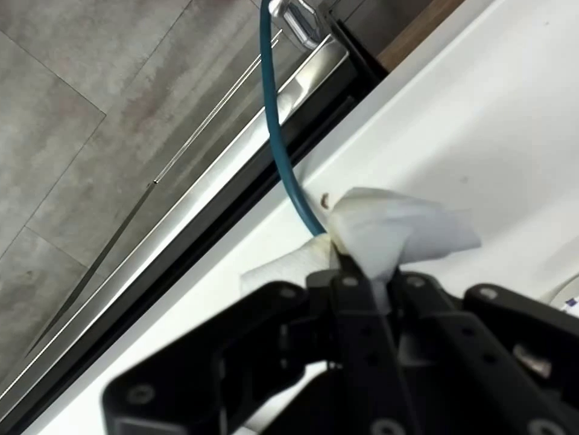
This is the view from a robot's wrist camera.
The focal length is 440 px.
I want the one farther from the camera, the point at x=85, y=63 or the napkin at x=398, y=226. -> the point at x=85, y=63
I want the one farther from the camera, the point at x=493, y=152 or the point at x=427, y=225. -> the point at x=493, y=152
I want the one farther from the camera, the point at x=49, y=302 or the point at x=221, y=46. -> the point at x=49, y=302
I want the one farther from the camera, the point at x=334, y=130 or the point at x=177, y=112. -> the point at x=177, y=112
